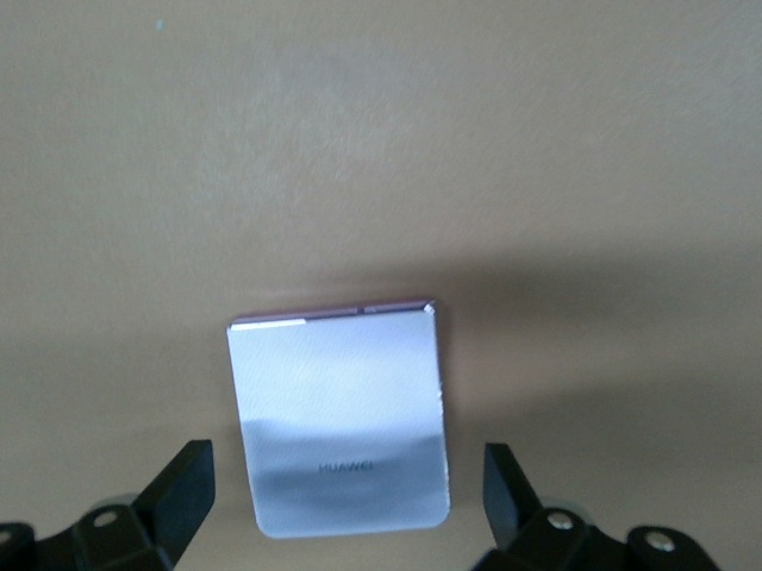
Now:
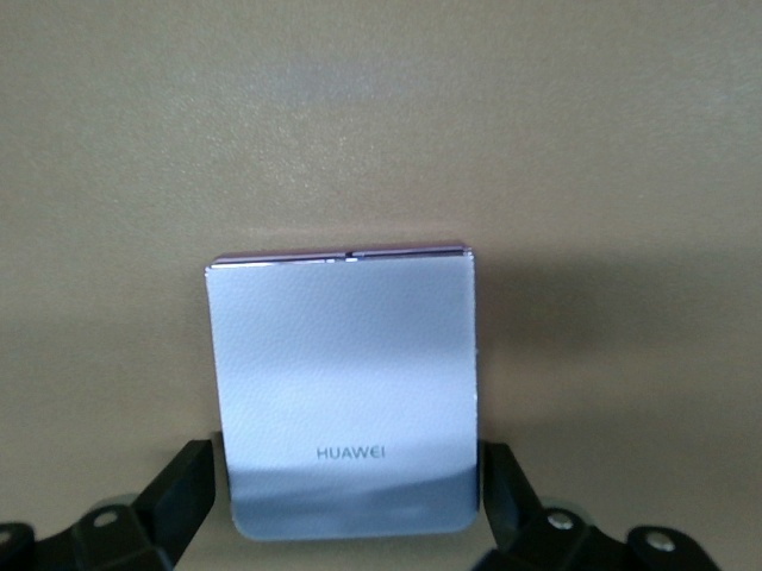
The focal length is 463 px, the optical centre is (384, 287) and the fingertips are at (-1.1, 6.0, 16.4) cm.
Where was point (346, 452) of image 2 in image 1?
[342, 466]
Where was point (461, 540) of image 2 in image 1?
[443, 533]
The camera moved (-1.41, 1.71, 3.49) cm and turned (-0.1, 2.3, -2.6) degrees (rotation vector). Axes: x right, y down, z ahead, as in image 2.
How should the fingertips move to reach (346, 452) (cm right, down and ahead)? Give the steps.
Same point in image 1: (342, 466)
Lens distortion: small
Corrected for the turn = (342, 466) rotated by (0.1, -2.3, 2.6) degrees = (315, 463)
Parallax in x = 315 - 346 = -31 px
Pixels from centre = 315 - 384 = -69 px
Depth = (focal length × move right - pixels from centre × move ahead) / parallax = (463 × (-1.41) - (-69) × 3.49) / (-31) = (-652.83 - (-240.81)) / (-31) = -412.02 / (-31) = 13.3 cm
Right of the camera = (x - centre x) × depth / focal length = (346 - 384) × 13.3 / 463 = -1.1 cm
Down from the camera = (y - centre y) × depth / focal length = (452 - 287) × 13.3 / 463 = 4.7 cm
From the fingertips = (right, down, depth) - fingertips = (-1.1, 4.7, 13.3) - (-1.1, 6.0, 16.4) = (0.0, -1.3, -3.1) cm
Between the fingers? maybe
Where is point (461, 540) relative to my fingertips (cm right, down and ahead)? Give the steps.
Same point in image 1: (443, 533)
Lens distortion: small
Corrected for the turn = (443, 533) rotated by (0.1, -2.3, 2.6) degrees = (413, 533)
Parallax in x = 413 - 461 = -48 px
Pixels from centre = 413 - 384 = 29 px
Depth = (focal length × move right - pixels from centre × move ahead) / parallax = (463 × (-1.41) - 29 × 3.49) / (-48) = (-652.83 - 101.21) / (-48) = -754.04 / (-48) = 15.7 cm
Right of the camera ≈ 2.7 cm
Down from the camera ≈ 8.7 cm
From the fingertips = (right, down, depth) - fingertips = (2.7, 8.7, 15.7) - (-1.1, 6.0, 16.4) = (3.8, 2.7, -0.7) cm
Between the fingers? no
